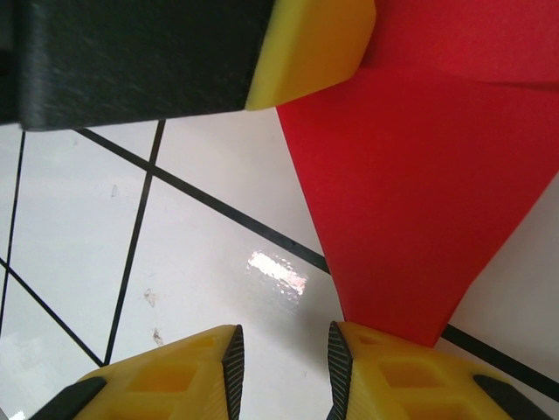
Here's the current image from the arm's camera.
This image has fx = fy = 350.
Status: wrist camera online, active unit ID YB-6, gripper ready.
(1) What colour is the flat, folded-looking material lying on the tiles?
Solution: The flat material is red.
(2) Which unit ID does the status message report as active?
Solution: The active unit ID is YB-6.
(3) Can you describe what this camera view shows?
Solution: The view shows a shiny white tiled surface with dark lines between the tiles and a piece of red material lying on the right. A black and yellow object, only partly in view, covers the top left. The yellow gripper fingers with black ridged tips reach in from the bottom.
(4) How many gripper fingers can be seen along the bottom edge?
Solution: There are two gripper fingers along the bottom edge.
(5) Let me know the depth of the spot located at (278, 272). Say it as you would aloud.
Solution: Eleven centimetres.
